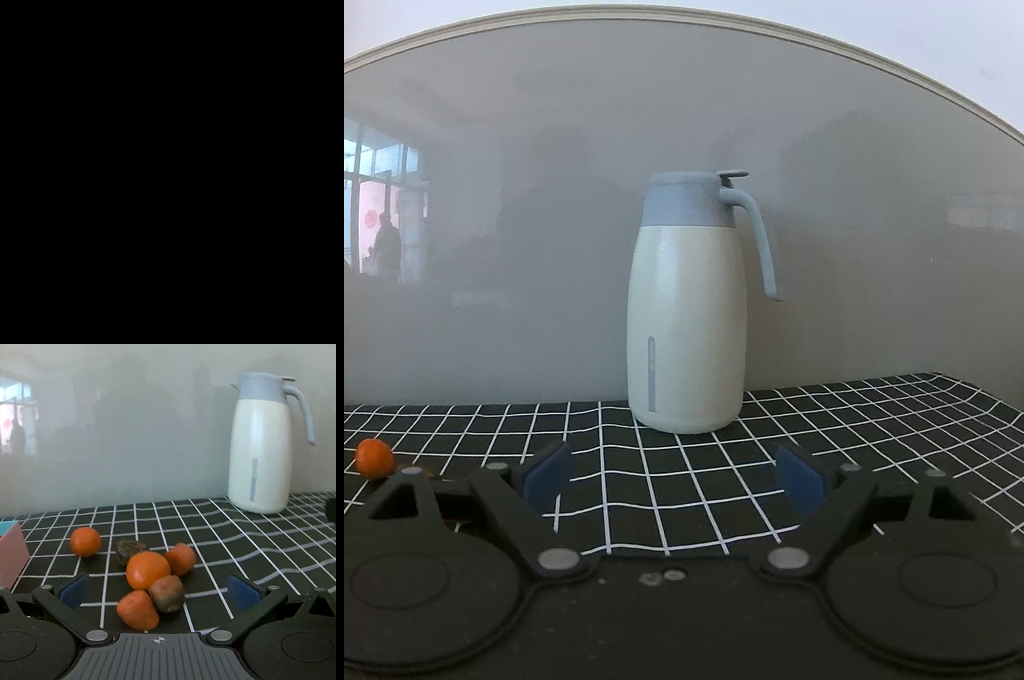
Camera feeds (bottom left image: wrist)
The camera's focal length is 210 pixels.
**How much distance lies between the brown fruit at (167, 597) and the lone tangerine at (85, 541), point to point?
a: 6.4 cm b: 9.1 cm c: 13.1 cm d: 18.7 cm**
c

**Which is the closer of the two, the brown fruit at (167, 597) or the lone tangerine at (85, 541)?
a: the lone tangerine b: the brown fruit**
b

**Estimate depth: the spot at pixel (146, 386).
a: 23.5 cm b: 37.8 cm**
b

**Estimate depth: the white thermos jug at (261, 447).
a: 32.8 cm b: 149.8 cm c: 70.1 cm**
a

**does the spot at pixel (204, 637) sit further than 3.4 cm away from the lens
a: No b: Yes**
b

